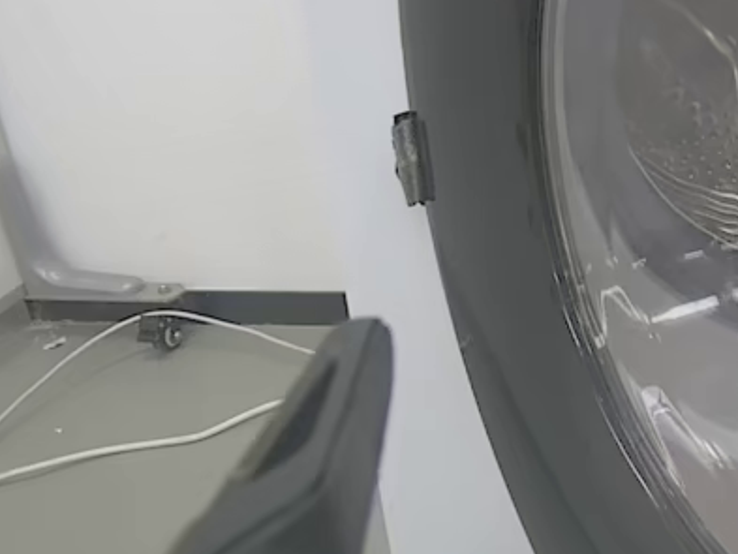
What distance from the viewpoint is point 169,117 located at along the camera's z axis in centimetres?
123.7

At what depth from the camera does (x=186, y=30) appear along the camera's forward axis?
117.3 centimetres

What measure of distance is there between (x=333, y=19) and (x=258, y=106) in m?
0.72

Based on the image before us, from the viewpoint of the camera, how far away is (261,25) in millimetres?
1136

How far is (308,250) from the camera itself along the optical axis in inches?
49.66

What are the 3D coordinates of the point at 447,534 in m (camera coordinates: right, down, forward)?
(0.052, 0.173, 0.622)

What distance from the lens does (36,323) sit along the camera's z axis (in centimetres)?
141.9

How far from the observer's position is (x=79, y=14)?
1211 millimetres

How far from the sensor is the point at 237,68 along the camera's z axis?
1174 millimetres

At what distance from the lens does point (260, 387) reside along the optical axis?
119.2 centimetres

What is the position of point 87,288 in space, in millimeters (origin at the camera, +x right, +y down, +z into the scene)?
(-364, 16, 1355)

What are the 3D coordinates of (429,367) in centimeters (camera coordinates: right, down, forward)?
(3.6, 5.5, 56.3)

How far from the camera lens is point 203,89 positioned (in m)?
1.20
